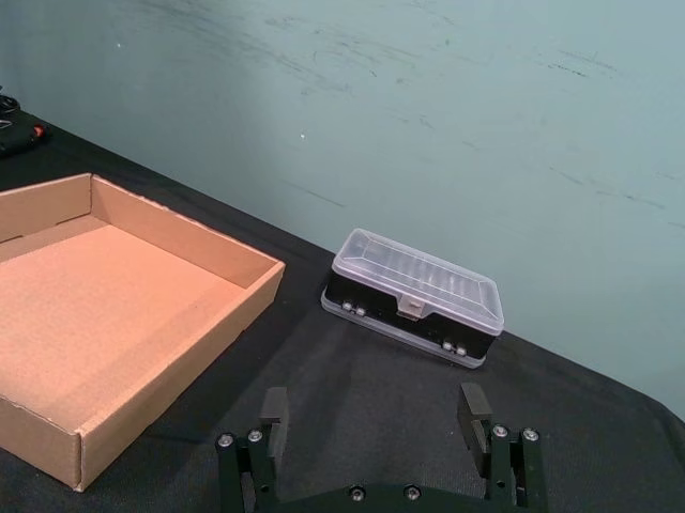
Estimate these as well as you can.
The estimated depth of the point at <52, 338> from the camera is 25.8 cm.
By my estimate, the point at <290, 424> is 26.1 cm from the camera.
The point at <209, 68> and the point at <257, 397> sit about 65.2 cm from each other.
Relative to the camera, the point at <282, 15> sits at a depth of 66.2 cm.
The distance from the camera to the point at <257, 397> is 27.2 cm.
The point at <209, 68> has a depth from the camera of 73.5 cm.
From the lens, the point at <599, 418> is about 36.5 cm away.
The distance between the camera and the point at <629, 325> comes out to 64.6 cm.
